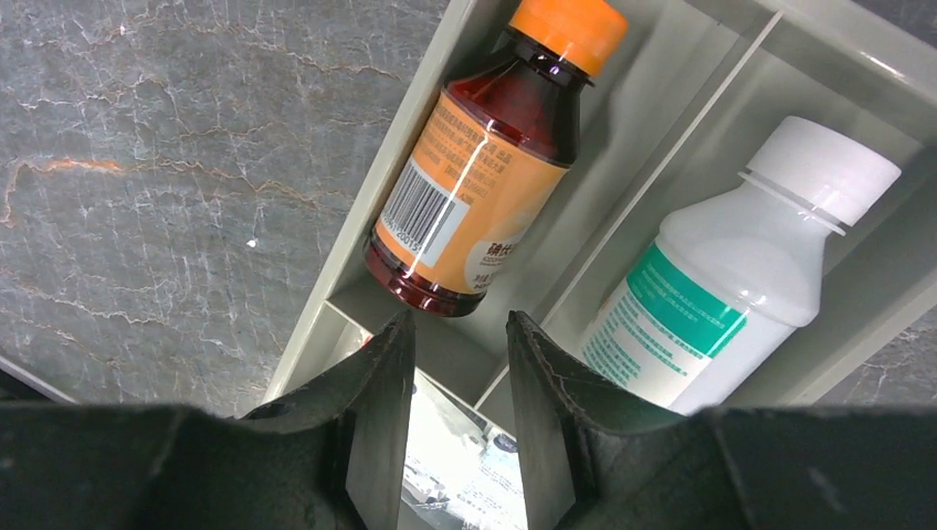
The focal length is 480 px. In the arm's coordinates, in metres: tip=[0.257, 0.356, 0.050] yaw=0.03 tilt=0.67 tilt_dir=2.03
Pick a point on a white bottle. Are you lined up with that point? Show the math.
White bottle: at (717, 295)
Where the gripper would land if it went straight down: (464, 316)
Offset right in the image ≈ 0.071 m
Offset up in the image ≈ 0.017 m
Image right, in the arm's axes = (cos(yaw), sin(yaw)) = (cos(0.03), sin(0.03)) = (1.000, 0.030)
Image up, in the arm's axes = (-sin(yaw), cos(yaw)) = (-0.030, 1.000)
Move = offset right × image right + offset up × image up = 0.071 × (1.000, 0.030) + 0.017 × (-0.030, 1.000) = (0.070, 0.019) m
Goal = tip + move = (0.257, 0.356) + (0.070, 0.019) = (0.327, 0.375) m
Distance to move = √(0.070² + 0.019²) = 0.073 m
Lined up (within 0.02 m)? 0.073 ≥ 0.02, so no
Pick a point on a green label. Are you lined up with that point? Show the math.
Green label: at (701, 322)
Where the gripper would land if it went straight down: (464, 316)
Offset right in the image ≈ 0.067 m
Offset up in the image ≈ 0.010 m
Image right, in the arm's axes = (cos(yaw), sin(yaw)) = (cos(0.03), sin(0.03)) = (1.000, 0.030)
Image up, in the arm's axes = (-sin(yaw), cos(yaw)) = (-0.030, 1.000)
Move = offset right × image right + offset up × image up = 0.067 × (1.000, 0.030) + 0.010 × (-0.030, 1.000) = (0.067, 0.012) m
Goal = tip + move = (0.257, 0.356) + (0.067, 0.012) = (0.324, 0.368) m
Distance to move = √(0.067² + 0.012²) = 0.068 m
Lined up (within 0.02 m)? 0.068 ≥ 0.02, so no
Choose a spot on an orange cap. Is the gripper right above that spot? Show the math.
Orange cap: at (577, 27)
Where the gripper would land if it went straight down: (464, 316)
Offset right in the image ≈ 0.030 m
Offset up in the image ≈ 0.082 m
Image right, in the arm's axes = (cos(yaw), sin(yaw)) = (cos(0.03), sin(0.03)) = (1.000, 0.030)
Image up, in the arm's axes = (-sin(yaw), cos(yaw)) = (-0.030, 1.000)
Move = offset right × image right + offset up × image up = 0.030 × (1.000, 0.030) + 0.082 × (-0.030, 1.000) = (0.028, 0.083) m
Goal = tip + move = (0.257, 0.356) + (0.028, 0.083) = (0.285, 0.439) m
Distance to move = √(0.028² + 0.083²) = 0.088 m
Lined up (within 0.02 m)? 0.088 ≥ 0.02, so no
